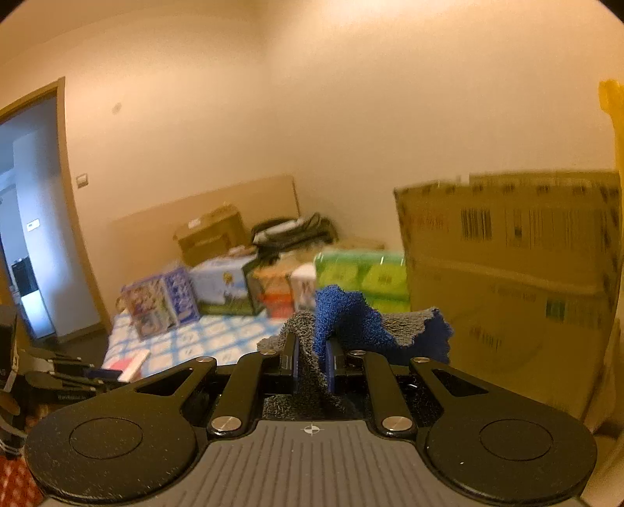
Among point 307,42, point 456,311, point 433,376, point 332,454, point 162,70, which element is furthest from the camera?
point 162,70

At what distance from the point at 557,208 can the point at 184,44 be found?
7.916ft

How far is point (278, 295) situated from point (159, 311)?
50.8cm

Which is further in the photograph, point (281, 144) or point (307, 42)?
point (281, 144)

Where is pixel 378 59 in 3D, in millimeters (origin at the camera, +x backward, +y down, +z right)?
(-1024, -930, 301)

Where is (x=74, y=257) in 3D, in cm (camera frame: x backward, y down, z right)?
(-231.0, -12.2, -247.1)

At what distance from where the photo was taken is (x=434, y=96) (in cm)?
87.8

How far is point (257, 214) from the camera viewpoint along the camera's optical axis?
2.02 m

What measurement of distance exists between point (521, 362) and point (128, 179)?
2.12 metres

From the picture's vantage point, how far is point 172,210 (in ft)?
5.66

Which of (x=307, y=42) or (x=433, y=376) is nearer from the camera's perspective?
(x=433, y=376)

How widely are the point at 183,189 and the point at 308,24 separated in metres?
1.35

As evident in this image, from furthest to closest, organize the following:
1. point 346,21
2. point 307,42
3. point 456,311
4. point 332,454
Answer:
point 307,42
point 346,21
point 456,311
point 332,454

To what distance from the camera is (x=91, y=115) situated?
1.37 meters

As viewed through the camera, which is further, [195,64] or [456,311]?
[195,64]

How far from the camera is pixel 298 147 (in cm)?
185.0

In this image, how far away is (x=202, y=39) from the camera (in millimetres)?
1593

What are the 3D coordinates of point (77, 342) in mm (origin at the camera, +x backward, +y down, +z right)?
(-2392, 804, -2584)

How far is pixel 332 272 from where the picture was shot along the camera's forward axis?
0.73 meters

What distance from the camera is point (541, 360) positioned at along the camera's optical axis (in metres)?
0.32

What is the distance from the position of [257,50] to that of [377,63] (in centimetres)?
132.6

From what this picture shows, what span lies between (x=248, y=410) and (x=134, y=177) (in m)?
2.05

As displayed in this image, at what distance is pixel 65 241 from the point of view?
2233 millimetres
